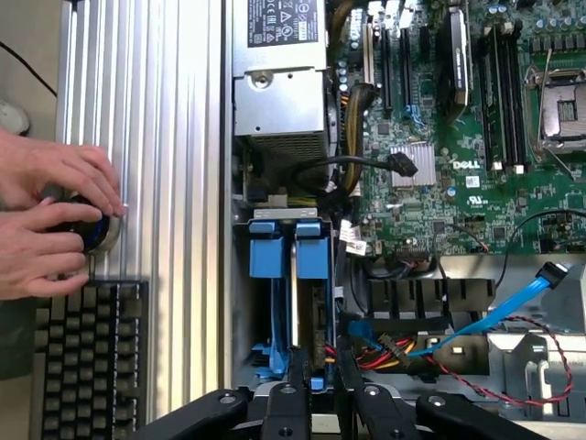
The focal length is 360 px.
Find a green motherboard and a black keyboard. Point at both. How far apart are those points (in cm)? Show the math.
Green motherboard: at (462, 187), depth ≈ 37.3 cm
Black keyboard: at (90, 336), depth ≈ 39.1 cm
Difference in the image plane ≈ 43.0 cm
Depth difference = 39.1 − 37.3 = 1.8 cm
Straight-line distance = √(difference in the image plane² + depth difference²) = √(43.0² + 1.8²) = 43.0 cm
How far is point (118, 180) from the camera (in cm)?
43.6
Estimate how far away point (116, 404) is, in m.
0.39
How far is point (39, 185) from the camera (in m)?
0.39
